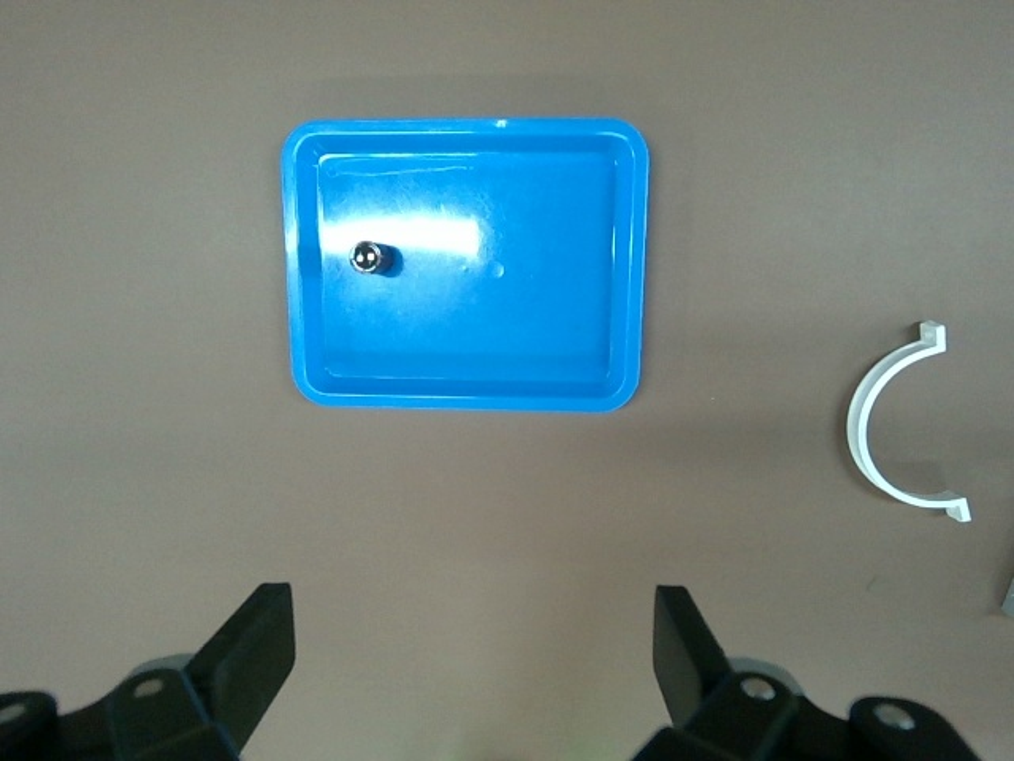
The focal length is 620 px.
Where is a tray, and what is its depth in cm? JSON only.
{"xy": [303, 271], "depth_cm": 58.5}
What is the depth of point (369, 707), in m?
0.69
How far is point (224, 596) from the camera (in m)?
0.67
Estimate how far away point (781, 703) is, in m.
0.10
